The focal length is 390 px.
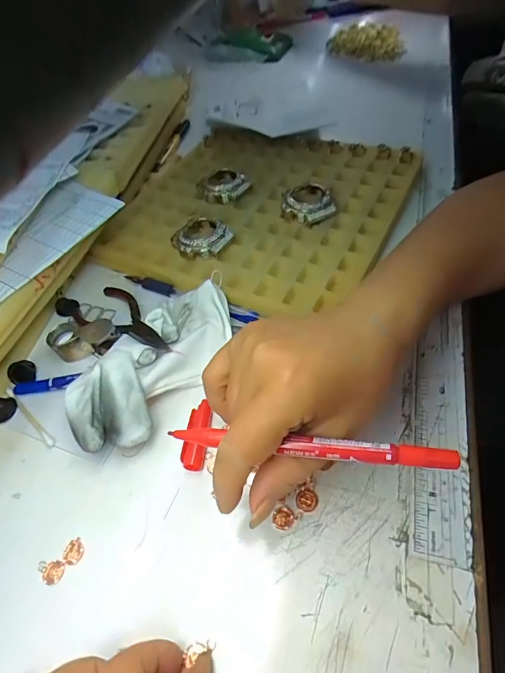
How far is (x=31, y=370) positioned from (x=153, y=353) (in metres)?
0.100

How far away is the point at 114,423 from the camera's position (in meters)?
0.242

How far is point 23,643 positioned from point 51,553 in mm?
41

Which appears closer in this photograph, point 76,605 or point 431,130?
point 76,605

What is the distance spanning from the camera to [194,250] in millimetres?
336

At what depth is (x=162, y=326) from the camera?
296 millimetres

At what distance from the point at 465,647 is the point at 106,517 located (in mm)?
195

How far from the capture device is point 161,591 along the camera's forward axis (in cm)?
20.5

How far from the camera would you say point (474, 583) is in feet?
0.627

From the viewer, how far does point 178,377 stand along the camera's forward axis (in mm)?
274

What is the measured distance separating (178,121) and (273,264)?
335 millimetres

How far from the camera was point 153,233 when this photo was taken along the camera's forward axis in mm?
373

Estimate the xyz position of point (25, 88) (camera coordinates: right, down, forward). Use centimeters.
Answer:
(-48.1, -52.6, 82.2)

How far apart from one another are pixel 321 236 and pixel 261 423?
0.715ft

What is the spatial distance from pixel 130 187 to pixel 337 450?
0.361 meters

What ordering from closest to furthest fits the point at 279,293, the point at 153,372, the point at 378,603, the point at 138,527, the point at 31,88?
the point at 378,603 < the point at 138,527 < the point at 153,372 < the point at 279,293 < the point at 31,88

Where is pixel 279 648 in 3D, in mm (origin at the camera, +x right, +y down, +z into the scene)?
(13, 148, 184)

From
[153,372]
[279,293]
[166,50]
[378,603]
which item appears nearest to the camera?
[378,603]

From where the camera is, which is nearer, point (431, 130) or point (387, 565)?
point (387, 565)

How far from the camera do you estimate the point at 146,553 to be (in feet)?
0.713

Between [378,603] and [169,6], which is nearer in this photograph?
[378,603]

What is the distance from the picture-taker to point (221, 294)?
0.304 metres

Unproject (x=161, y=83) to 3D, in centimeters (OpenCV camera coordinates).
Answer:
(-11.9, -33.0, 50.7)
